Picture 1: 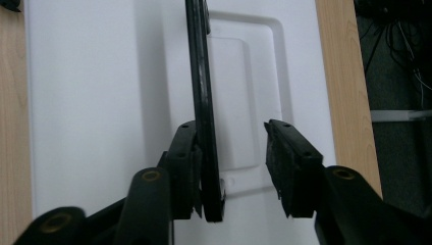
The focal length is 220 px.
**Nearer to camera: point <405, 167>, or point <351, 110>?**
point <351, 110>

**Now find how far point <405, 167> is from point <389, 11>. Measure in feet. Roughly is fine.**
3

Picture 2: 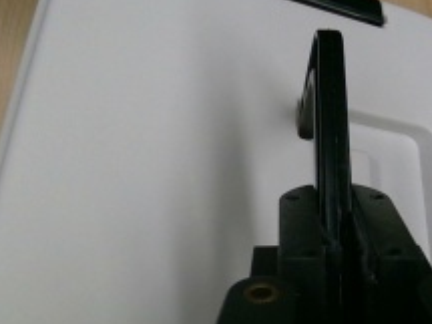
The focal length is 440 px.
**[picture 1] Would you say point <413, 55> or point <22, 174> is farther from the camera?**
point <413, 55>

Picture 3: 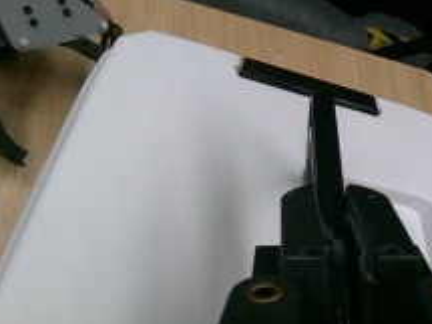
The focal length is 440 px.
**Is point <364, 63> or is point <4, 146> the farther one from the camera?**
point <364, 63>

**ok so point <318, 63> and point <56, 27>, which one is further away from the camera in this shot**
point <318, 63>

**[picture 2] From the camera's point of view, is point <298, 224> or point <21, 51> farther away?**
point <21, 51>

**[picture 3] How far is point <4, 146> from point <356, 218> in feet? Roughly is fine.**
1

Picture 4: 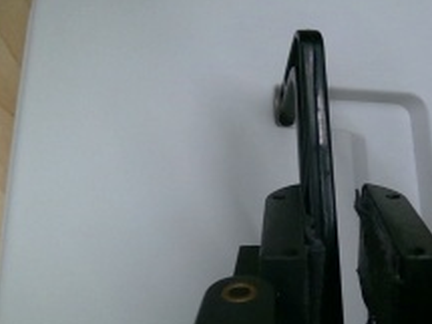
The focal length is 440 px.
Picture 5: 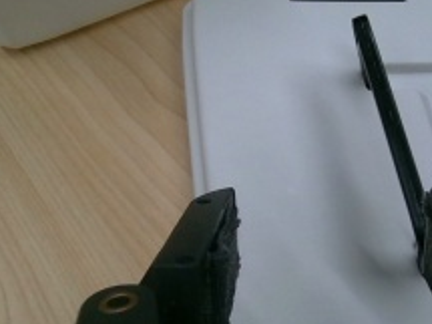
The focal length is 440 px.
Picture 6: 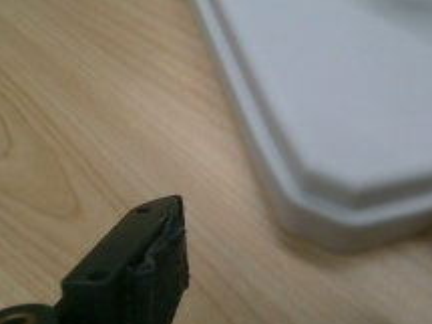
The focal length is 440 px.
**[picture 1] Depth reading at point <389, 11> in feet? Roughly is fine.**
4

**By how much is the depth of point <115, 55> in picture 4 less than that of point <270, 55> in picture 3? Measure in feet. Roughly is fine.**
1

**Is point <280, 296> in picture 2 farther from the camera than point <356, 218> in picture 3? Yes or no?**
no

